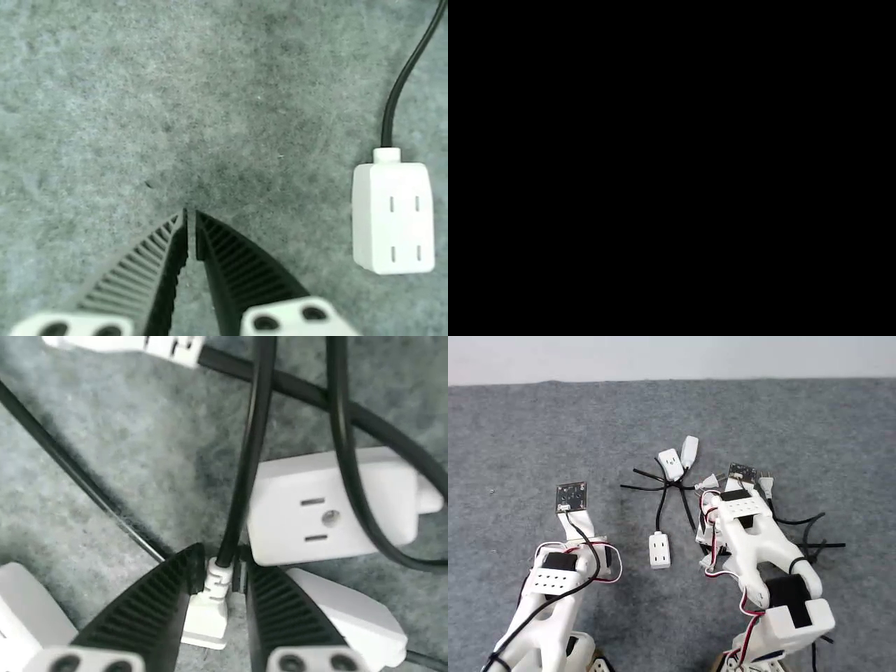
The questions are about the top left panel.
Q: Next: overall length of the white socket block near [390, 217]. Round it.
A: 6 centimetres
Q: How far into the scene is the grey bench near [125, 84], counting from the camera? Round it.
A: 14 centimetres
